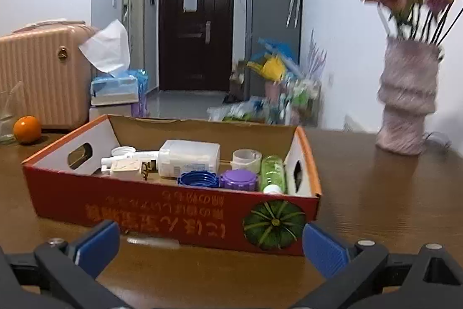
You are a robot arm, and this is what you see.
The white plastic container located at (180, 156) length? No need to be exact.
9 cm
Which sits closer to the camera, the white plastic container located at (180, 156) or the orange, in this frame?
The white plastic container
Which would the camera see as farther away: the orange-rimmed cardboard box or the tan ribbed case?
The tan ribbed case
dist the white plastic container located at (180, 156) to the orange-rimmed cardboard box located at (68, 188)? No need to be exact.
17 cm
